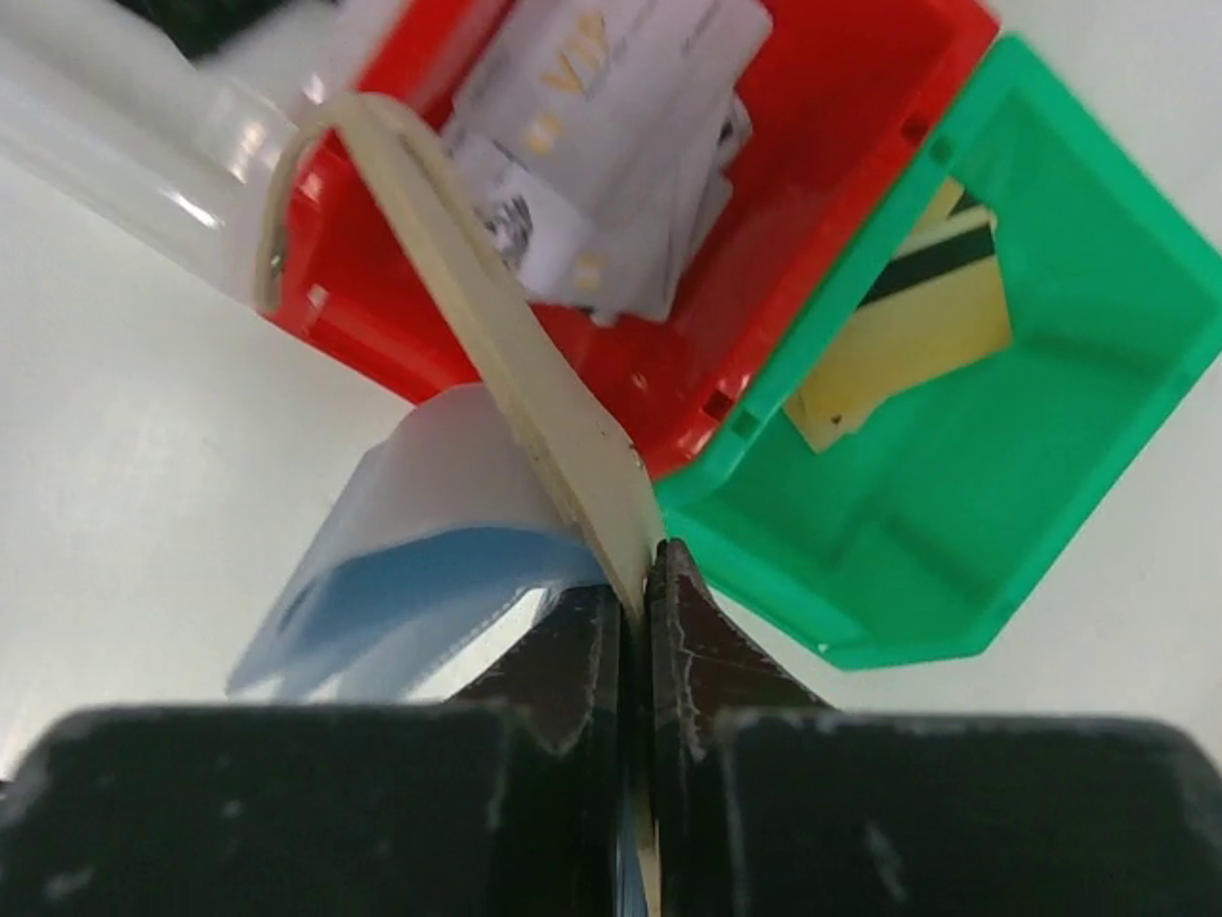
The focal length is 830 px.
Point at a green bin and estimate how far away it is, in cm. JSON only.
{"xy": [886, 543], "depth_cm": 31.4}
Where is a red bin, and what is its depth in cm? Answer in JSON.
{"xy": [863, 65], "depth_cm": 24.9}
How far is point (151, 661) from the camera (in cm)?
29.2
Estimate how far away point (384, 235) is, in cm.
25.5
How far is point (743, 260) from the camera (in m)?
0.251
